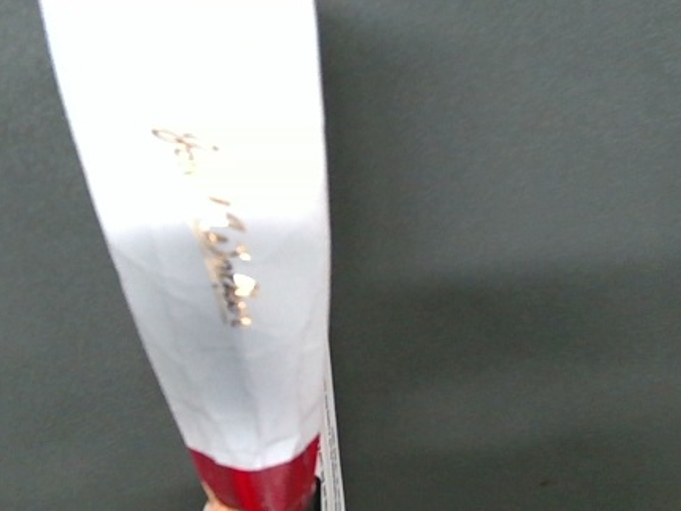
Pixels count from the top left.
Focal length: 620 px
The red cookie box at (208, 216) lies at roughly 9.2 cm from the camera.
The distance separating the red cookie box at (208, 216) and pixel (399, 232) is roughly 9.6 cm.
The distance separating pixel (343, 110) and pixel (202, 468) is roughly 10.9 cm.
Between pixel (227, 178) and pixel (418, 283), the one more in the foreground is pixel (227, 178).
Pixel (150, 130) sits 9.0 cm from the camera.
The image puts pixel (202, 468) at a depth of 10.4 cm.
